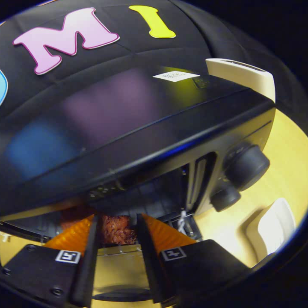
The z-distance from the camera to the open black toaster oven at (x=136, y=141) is 7.5cm.
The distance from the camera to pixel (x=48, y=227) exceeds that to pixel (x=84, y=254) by 10.0cm.
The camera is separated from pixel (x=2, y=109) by 26.7cm.
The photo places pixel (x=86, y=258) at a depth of 5.3cm.
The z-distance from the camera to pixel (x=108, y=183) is 6.4cm.
